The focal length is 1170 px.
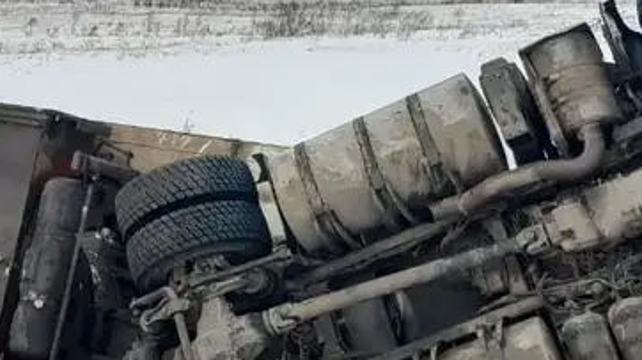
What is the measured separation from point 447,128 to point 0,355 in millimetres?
2519

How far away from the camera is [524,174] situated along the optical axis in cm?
513

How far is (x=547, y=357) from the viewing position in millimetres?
5005

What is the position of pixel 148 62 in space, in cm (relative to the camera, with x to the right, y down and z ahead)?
(-258, -176, 1807)

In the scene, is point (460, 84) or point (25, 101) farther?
point (25, 101)

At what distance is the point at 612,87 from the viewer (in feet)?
17.1

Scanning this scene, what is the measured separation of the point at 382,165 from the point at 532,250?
803mm

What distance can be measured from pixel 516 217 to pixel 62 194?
2293 millimetres

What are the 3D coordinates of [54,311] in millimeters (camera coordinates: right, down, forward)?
(-1325, 657, 6033)

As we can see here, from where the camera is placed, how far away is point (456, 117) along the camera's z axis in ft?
17.4

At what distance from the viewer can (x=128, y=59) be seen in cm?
1854

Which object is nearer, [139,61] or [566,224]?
[566,224]

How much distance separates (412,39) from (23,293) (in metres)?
14.6

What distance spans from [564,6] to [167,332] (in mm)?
22858

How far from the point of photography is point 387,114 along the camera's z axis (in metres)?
5.48

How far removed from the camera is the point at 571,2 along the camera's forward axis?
93.0 feet

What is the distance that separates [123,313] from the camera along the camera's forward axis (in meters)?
6.28

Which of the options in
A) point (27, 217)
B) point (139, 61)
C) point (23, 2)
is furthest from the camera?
point (23, 2)

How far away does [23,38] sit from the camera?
22803mm

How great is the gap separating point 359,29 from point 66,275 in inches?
641

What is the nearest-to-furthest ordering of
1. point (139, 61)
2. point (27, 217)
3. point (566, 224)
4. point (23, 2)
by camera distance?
point (566, 224)
point (27, 217)
point (139, 61)
point (23, 2)

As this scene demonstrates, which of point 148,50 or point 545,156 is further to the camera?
point 148,50

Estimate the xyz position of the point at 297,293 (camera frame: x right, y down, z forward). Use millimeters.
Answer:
(-115, 559, 5817)
